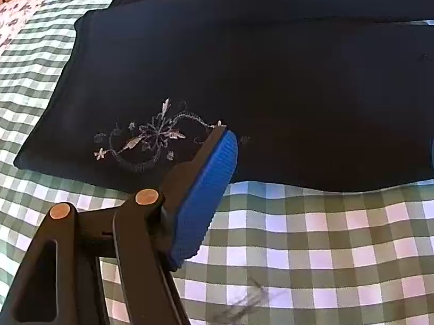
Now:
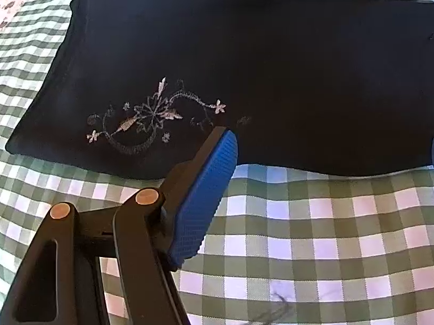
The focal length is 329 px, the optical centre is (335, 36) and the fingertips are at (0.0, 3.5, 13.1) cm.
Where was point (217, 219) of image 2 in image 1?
[219, 231]
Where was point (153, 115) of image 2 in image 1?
[157, 134]
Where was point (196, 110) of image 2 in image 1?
[198, 130]
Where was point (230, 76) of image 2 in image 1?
[230, 95]
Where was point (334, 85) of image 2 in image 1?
[329, 105]
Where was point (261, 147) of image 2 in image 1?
[261, 162]
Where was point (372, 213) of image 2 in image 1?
[364, 226]
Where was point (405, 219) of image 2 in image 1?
[395, 232]
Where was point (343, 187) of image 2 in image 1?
[337, 202]
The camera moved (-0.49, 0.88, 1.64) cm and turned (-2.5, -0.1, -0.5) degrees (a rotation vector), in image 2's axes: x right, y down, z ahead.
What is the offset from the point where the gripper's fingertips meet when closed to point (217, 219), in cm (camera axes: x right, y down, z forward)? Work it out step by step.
Match in image 1: (219, 231)
Lens distortion: too large to triangulate
Depth ≈ 19.9 cm
Right of the camera ≈ -8.5 cm
Down from the camera ≈ 13.2 cm
From the fingertips = (right, down, depth) - fingertips = (-8.5, 13.2, 19.9) - (0.0, 3.5, 13.1) = (-8.5, 9.7, 6.8) cm
Is that point where the fingertips would close? no
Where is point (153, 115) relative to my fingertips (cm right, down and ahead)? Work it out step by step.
Match in image 1: (157, 134)
Lens distortion: too large to triangulate
Depth ≈ 26.4 cm
Right of the camera ≈ -16.8 cm
Down from the camera ≈ 7.4 cm
From the fingertips = (right, down, depth) - fingertips = (-16.8, 7.4, 26.4) - (0.0, 3.5, 13.1) = (-16.8, 3.9, 13.3) cm
Is that point where the fingertips would close? no
